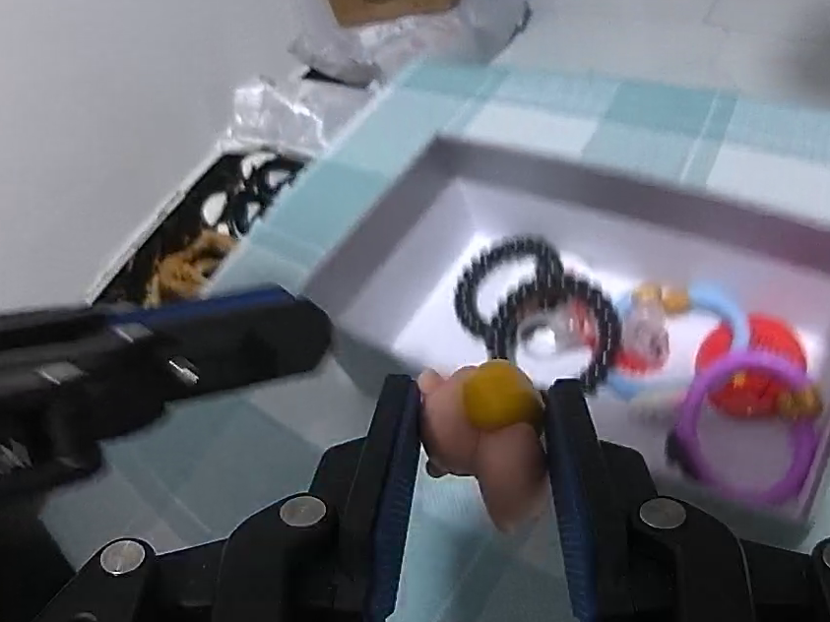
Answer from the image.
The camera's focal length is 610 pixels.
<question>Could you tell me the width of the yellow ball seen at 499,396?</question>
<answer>1.4 centimeters</answer>
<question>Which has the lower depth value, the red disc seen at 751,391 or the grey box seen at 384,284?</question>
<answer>the red disc</answer>
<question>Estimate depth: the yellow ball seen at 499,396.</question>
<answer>10.7 centimeters</answer>
